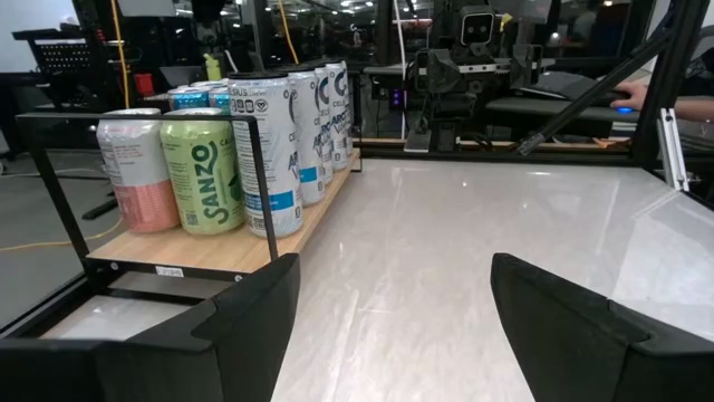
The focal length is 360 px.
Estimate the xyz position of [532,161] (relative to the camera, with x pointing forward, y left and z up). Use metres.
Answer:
(0.698, -0.335, 0.084)

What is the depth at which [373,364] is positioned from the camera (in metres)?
0.27

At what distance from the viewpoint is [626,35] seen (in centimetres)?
258.9

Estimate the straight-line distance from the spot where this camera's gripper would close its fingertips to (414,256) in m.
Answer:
0.30

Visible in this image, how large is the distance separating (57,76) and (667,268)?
9.317 feet

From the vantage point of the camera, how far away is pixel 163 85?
2.62 meters

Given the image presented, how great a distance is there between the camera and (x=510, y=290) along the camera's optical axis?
93mm

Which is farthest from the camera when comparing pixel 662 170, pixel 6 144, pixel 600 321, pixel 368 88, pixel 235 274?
pixel 6 144

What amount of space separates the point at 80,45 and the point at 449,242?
248.9 centimetres

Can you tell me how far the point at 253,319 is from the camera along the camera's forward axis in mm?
72

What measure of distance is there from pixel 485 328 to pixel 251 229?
239 mm

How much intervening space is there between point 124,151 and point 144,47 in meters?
3.11

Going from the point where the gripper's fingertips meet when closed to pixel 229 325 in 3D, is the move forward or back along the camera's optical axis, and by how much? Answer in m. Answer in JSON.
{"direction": "back", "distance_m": 0.046}

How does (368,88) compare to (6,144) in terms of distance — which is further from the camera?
(6,144)

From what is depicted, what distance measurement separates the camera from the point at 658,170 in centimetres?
64.7

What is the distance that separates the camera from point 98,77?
2.04m

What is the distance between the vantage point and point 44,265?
6.260 feet

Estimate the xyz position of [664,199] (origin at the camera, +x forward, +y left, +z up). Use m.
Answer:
(0.533, -0.453, 0.008)

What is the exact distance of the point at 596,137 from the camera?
0.83 metres

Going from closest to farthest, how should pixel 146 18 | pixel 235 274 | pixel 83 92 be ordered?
pixel 235 274 → pixel 83 92 → pixel 146 18

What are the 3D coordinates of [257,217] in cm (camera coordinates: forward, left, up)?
(35.3, 10.1, -1.2)

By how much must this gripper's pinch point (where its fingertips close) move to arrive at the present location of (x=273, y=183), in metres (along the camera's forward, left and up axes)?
(0.233, 0.092, 0.039)

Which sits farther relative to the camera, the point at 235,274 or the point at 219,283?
the point at 219,283

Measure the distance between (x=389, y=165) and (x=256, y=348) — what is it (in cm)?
62.9

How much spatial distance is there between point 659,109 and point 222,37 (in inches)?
132.41

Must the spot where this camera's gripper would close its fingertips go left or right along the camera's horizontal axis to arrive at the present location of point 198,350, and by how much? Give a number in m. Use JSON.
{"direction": "left", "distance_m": 0.035}

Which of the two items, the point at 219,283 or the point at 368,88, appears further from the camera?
the point at 368,88
